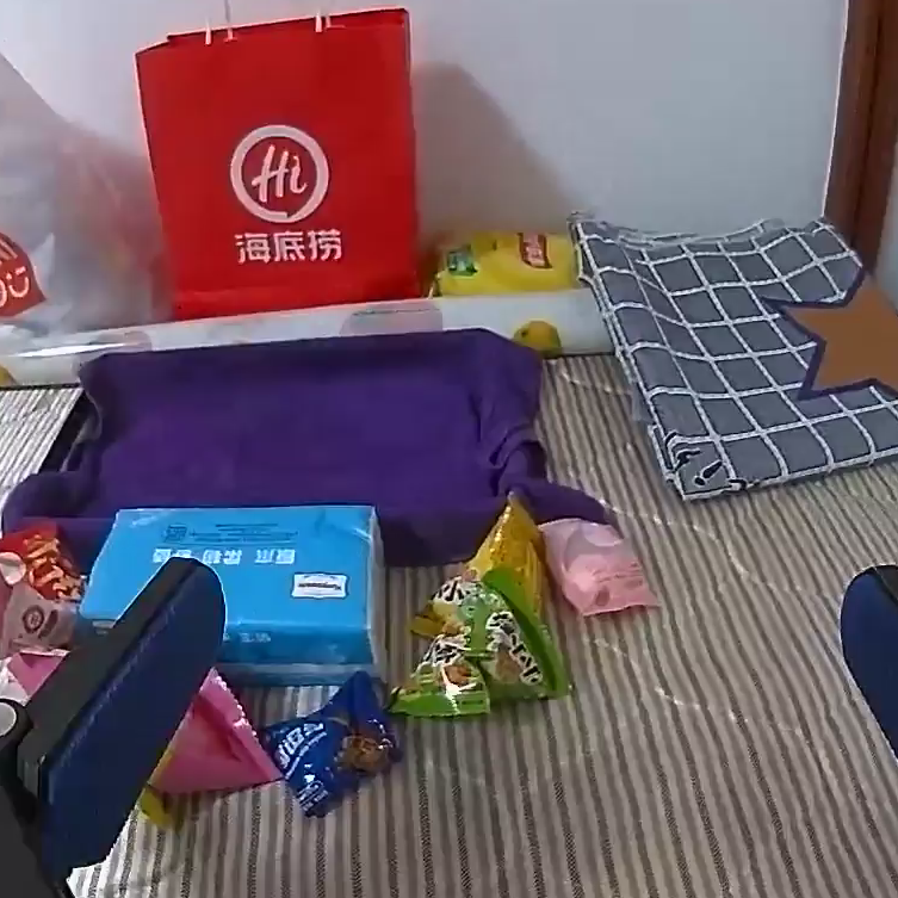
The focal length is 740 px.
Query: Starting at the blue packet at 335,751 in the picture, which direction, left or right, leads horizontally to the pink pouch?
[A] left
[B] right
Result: [B] right
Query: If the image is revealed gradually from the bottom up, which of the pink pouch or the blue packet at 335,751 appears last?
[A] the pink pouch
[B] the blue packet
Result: [A] the pink pouch
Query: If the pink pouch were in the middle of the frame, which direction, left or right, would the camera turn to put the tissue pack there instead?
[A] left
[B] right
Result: [A] left
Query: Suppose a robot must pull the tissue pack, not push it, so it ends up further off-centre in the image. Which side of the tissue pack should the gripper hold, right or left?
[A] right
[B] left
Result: [B] left
